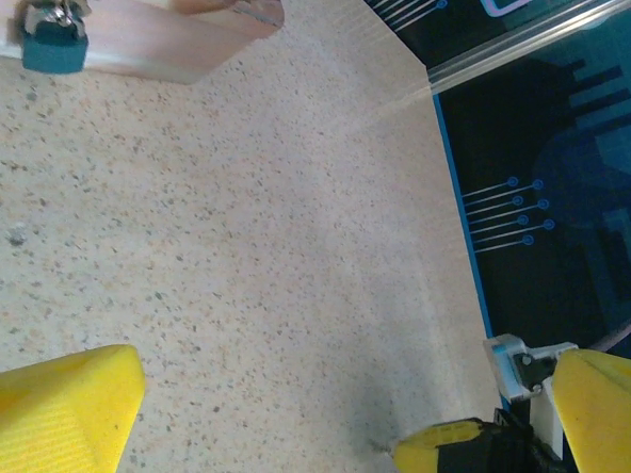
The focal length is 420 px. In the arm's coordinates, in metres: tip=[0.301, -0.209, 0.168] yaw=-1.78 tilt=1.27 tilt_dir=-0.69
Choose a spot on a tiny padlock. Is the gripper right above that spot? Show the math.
Tiny padlock: at (51, 45)
Spot straight below the gripper: (34, 406)
Offset right in the picture ≈ -0.058 m (measured in the arm's xy plane; from this camera angle, the point appears right of the landing spot)
Offset up in the picture ≈ 0.136 m
Picture right, in the arm's axes = (cos(yaw), sin(yaw)) = (cos(-1.78), sin(-1.78)) = (-0.208, -0.978)
Picture up, in the arm's axes = (-sin(yaw), cos(yaw)) = (0.978, -0.208)
Move = offset right × picture right + offset up × picture up = -0.058 × (-0.208, -0.978) + 0.136 × (0.978, -0.208) = (0.145, 0.028) m
Target = tip + move = (0.301, -0.209) + (0.145, 0.028) = (0.446, -0.181) m
Distance to move = √(0.145² + 0.028²) = 0.148 m
Lined up (within 0.02 m)? 0.148 ≥ 0.02, so no
